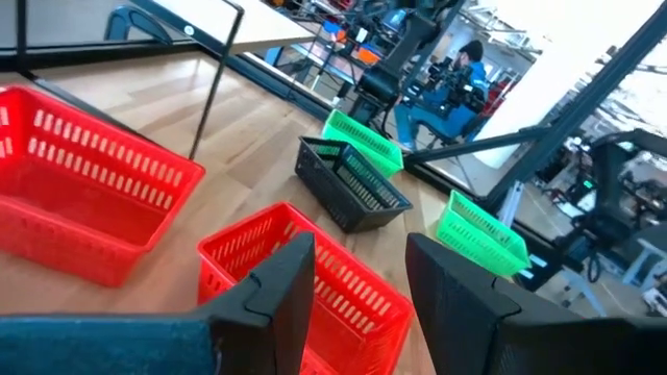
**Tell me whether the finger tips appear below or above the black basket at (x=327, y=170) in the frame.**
below

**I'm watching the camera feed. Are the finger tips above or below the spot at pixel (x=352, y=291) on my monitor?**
above

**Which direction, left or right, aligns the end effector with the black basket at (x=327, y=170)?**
left

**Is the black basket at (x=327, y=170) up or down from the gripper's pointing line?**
down

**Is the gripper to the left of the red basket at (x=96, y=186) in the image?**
nope

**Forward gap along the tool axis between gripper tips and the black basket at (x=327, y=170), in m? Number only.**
0.333

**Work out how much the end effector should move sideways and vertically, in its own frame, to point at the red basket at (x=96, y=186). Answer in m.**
0.218 left / 0.040 down

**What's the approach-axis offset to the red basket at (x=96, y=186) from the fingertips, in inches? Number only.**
6.9

